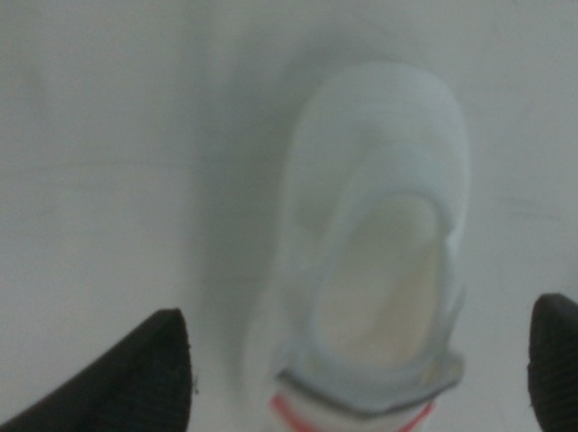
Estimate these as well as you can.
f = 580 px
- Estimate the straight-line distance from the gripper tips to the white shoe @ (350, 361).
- 3.1 cm
